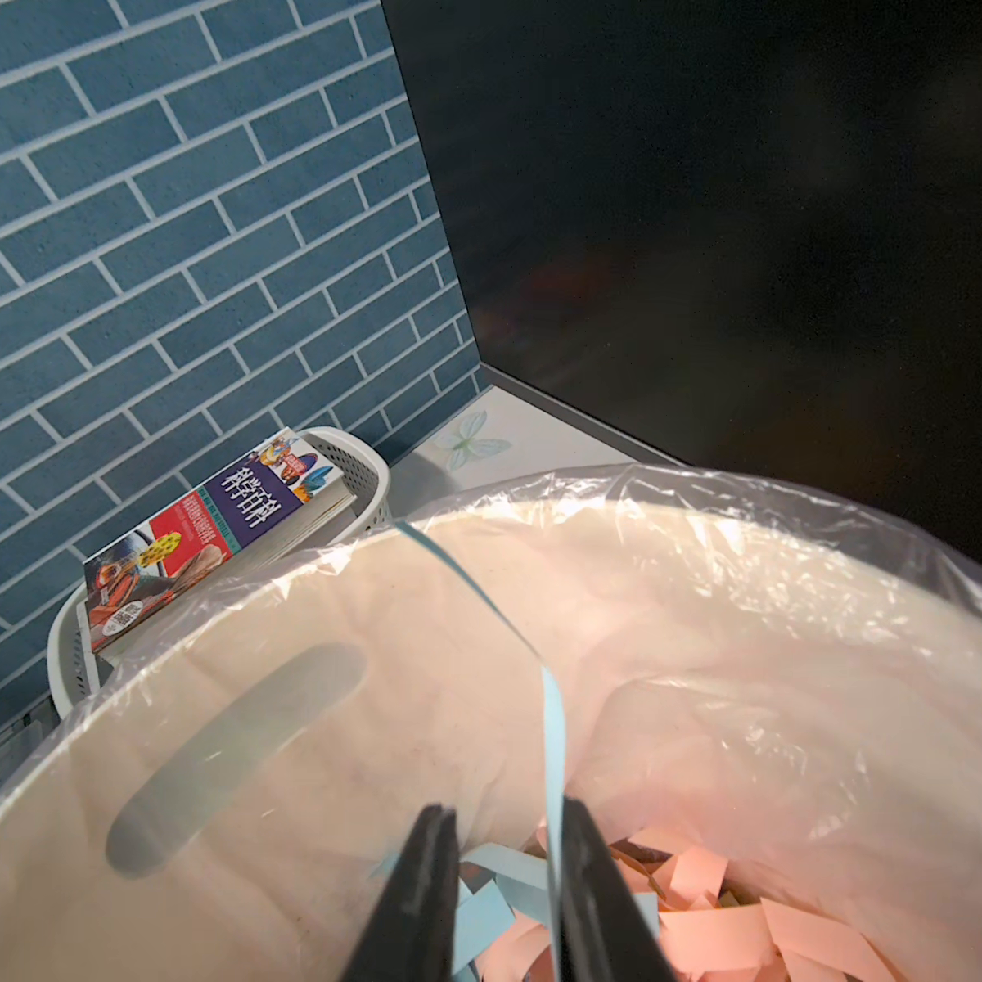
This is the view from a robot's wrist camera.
<question>How much should the claw move across and up or down to aim at the black monitor at x=887, y=214 (centimetres)? Use signs: + is left and up.</question>
<answer>-11.9, 8.7</answer>
<question>how much to nudge the hand left or right for the white bin at x=290, y=722
I need it in centimetres. Positive means left.</question>
<answer>6.8</answer>
<question>The white bin at x=290, y=722: how far in front of the fingers, along the direction the hand points (centimetres)?</question>
<answer>7.4</answer>
